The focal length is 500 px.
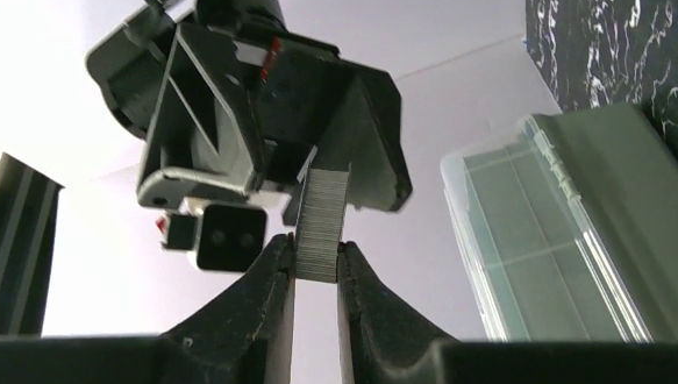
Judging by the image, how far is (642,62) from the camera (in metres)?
0.49

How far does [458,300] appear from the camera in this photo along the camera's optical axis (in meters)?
0.69

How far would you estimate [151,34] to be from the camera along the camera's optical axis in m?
0.29

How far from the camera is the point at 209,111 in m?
0.21

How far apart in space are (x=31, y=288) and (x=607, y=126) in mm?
3165

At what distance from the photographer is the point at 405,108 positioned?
893 millimetres

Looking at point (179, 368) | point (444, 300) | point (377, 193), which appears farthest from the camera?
point (444, 300)

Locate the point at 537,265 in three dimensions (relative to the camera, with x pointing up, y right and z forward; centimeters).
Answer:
(-6.7, 18.0, 46.1)

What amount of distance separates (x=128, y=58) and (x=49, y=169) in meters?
0.82

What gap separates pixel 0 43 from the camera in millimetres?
739

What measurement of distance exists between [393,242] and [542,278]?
1.062ft

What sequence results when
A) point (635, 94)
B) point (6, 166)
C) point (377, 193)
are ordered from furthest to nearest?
point (6, 166), point (635, 94), point (377, 193)

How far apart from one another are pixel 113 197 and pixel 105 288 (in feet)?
0.63

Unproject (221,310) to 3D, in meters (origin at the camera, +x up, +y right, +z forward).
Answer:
(-0.021, -0.021, 0.088)

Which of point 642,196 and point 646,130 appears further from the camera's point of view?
point 646,130

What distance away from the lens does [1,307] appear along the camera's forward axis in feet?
8.62

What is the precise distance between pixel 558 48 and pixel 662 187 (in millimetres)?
329

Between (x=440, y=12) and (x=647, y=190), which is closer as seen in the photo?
(x=647, y=190)

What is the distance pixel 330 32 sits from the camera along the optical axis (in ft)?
2.74

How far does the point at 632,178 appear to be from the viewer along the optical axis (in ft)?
1.55

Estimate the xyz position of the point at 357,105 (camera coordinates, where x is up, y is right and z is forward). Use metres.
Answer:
(0.037, 0.008, 0.217)

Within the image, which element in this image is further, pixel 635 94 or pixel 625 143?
pixel 635 94
